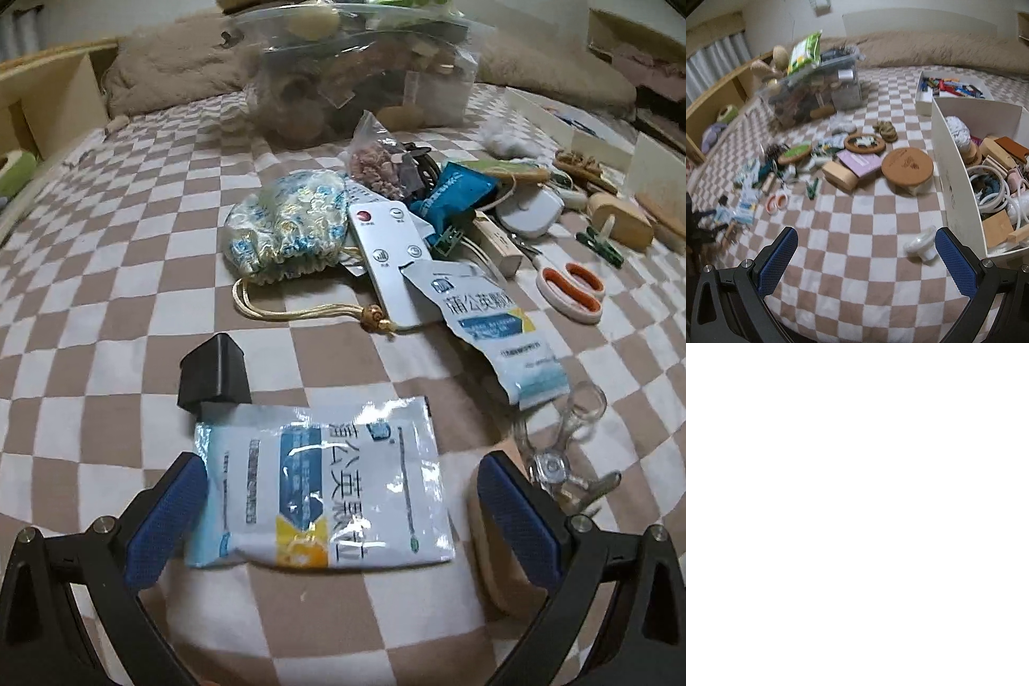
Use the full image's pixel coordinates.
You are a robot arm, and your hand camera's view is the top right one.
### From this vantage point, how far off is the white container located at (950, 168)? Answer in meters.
0.23 m.

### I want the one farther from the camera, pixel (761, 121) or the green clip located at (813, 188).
Pixel (761, 121).

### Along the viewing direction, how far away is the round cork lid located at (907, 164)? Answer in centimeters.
29 cm.

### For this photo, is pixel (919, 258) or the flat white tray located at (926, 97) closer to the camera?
Pixel (919, 258).

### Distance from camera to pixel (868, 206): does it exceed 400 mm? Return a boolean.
False

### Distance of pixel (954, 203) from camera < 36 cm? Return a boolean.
True

